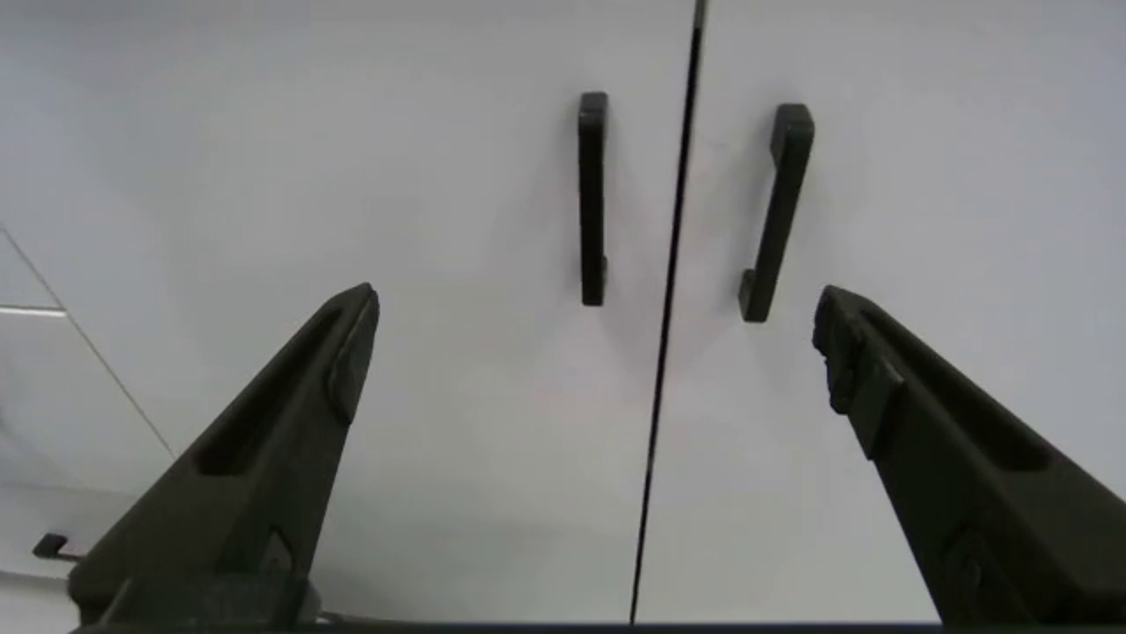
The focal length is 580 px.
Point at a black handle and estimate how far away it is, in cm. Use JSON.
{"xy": [792, 140], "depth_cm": 22.2}
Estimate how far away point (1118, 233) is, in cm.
24.5
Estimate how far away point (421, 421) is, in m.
0.407
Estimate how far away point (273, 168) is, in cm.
29.3
